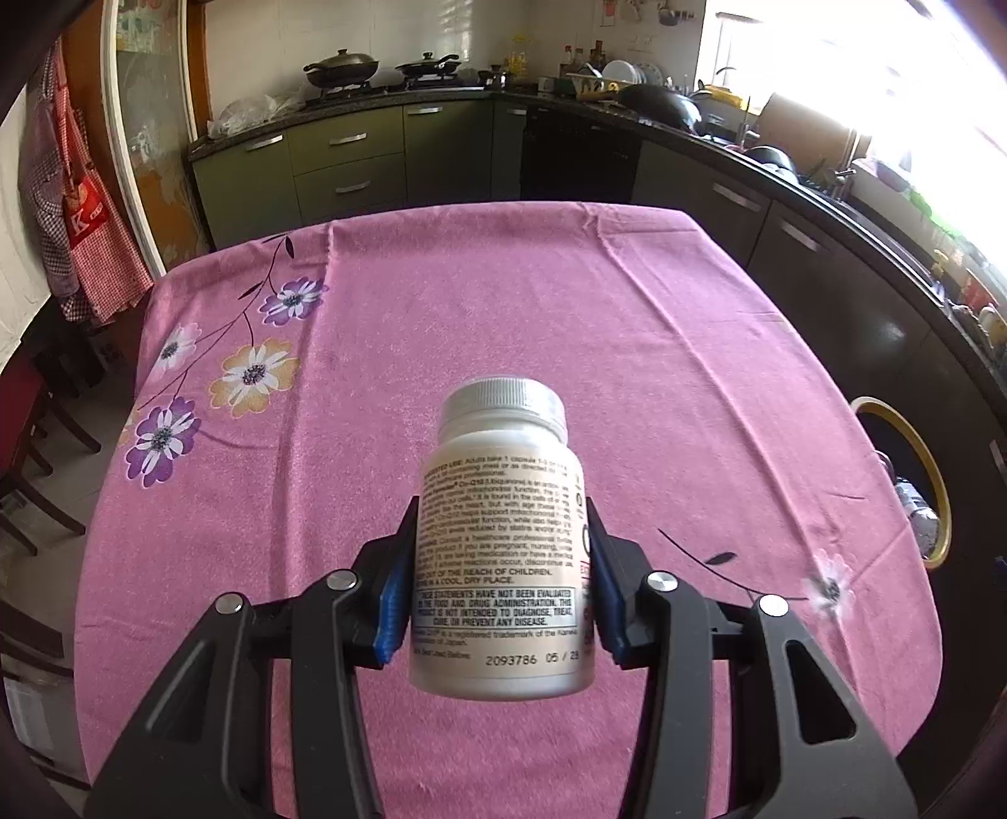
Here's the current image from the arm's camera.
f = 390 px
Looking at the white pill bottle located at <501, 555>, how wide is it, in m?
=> That'd be about 0.041 m.
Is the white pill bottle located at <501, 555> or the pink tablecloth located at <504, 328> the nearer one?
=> That would be the white pill bottle.
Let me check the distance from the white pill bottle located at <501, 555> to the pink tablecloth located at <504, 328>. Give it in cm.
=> 19.9 cm or so.
